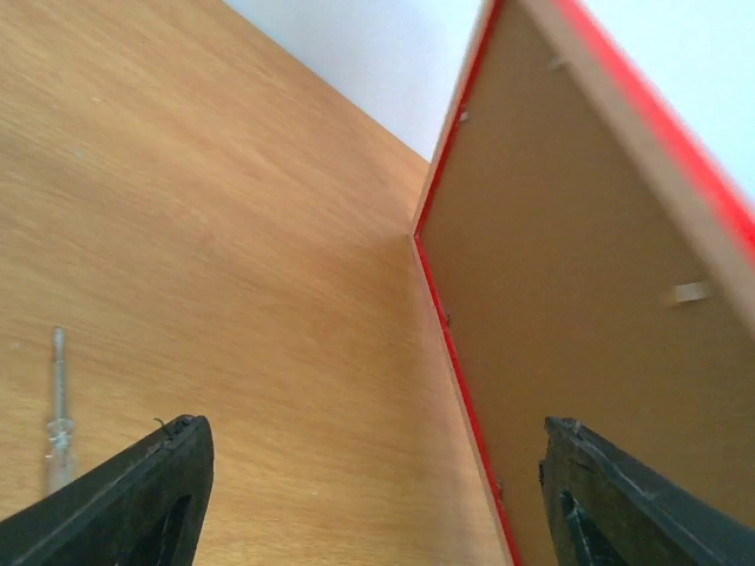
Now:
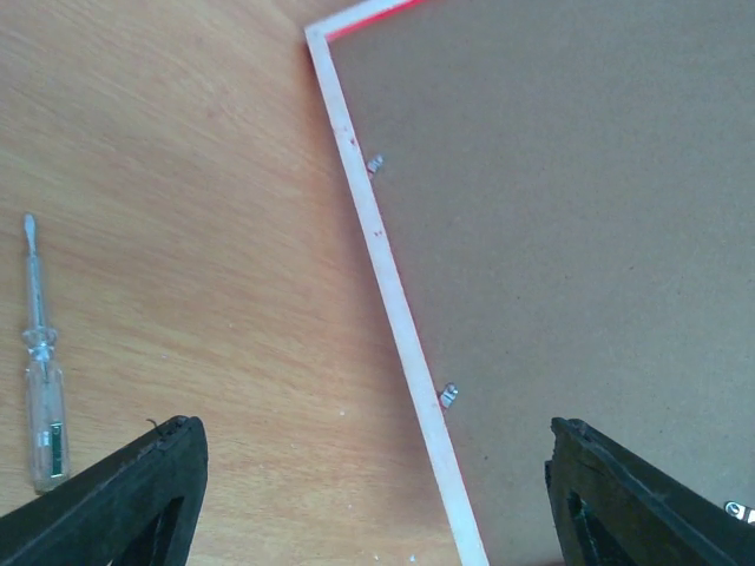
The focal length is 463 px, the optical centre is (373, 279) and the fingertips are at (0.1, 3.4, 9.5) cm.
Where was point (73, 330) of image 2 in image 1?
[86, 421]
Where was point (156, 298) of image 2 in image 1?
[156, 394]
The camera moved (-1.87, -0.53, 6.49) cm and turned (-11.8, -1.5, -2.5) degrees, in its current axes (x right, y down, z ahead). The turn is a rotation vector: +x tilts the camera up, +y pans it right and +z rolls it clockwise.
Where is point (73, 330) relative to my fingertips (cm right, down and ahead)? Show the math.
In image 1: (86, 421)
Lens distortion: small
Without the rotation = (86, 421) rotated by (11.8, 1.5, 2.5) degrees = (109, 309)
Disparity in x = 109 - 73 = 36 px
Pixels from centre = 109 - 373 = -264 px
Depth = (focal length · move right - pixels from centre · move ahead) / disparity = (463 · (-1.87) - (-264) · 6.49) / 36 = (-865.81 - (-1713.36)) / 36 = 847.55 / 36 = 23.5 cm
Right of the camera = (x - centre x) · depth / focal length = (73 - 373) · 23.5 / 463 = -15.2 cm
Down from the camera = (y - centre y) · depth / focal length = (330 - 279) · 23.5 / 463 = 2.6 cm
Offset = (right, down, depth) - fingertips = (-15.2, 2.6, 23.5) - (0.1, 3.4, 9.5) = (-15.3, -0.8, 14.0) cm
Between the fingers? no
